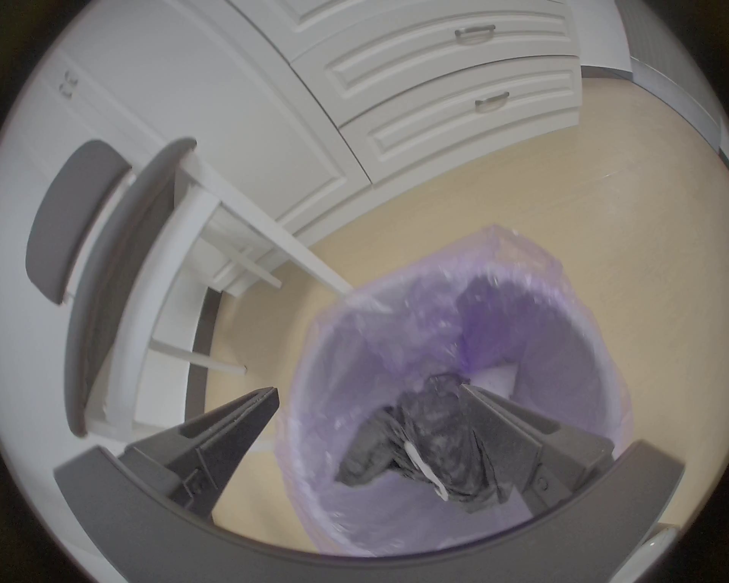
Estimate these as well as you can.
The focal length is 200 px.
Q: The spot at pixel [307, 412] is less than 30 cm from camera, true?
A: Yes.
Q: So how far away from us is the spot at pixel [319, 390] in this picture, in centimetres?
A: 15.5 cm.
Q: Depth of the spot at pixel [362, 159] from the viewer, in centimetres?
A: 45.6 cm.
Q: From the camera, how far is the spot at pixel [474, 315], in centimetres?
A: 13.7 cm.
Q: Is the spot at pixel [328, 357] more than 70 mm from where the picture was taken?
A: Yes.
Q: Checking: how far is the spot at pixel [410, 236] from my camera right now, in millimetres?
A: 483 mm.
